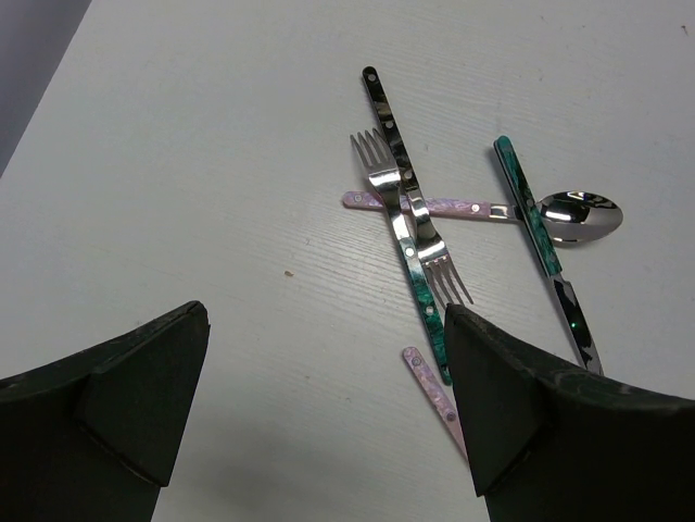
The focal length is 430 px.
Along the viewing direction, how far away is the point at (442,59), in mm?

364

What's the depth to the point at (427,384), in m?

0.309

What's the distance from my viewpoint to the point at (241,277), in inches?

13.0

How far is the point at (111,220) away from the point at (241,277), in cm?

11.6

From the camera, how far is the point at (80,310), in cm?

32.6

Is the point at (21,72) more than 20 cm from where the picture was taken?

yes

